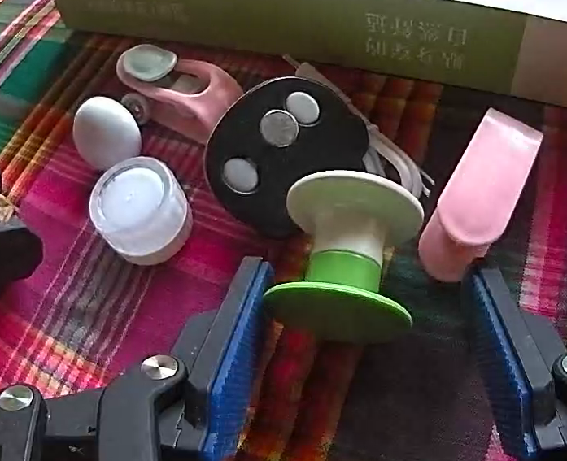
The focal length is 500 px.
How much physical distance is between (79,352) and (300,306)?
72mm

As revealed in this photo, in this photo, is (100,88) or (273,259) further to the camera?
(100,88)

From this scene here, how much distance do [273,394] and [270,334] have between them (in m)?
0.016

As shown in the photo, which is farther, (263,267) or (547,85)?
(547,85)

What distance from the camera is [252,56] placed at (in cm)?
18.3

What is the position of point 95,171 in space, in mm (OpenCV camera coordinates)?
(-67, -19, 168)

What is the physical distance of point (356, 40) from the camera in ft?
0.512

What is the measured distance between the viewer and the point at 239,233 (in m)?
0.146

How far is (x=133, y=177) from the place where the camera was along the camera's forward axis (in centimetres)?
14.0

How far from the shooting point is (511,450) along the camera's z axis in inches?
2.96

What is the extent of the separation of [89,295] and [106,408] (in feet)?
0.244

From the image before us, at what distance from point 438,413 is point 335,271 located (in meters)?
0.043

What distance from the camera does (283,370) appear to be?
0.124 m

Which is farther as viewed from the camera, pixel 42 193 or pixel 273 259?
pixel 42 193

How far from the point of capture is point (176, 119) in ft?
0.522

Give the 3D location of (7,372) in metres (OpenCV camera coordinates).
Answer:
(-0.086, 0.047, 0.134)

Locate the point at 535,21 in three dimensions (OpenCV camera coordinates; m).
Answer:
(0.072, -0.059, 0.121)

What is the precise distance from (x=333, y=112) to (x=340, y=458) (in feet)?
0.305

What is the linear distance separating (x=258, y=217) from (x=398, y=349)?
0.163 ft

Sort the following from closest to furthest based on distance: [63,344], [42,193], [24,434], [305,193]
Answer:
[24,434]
[305,193]
[63,344]
[42,193]

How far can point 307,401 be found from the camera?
119 mm

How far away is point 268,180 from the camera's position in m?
0.135

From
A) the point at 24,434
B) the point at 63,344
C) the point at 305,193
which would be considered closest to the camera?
the point at 24,434
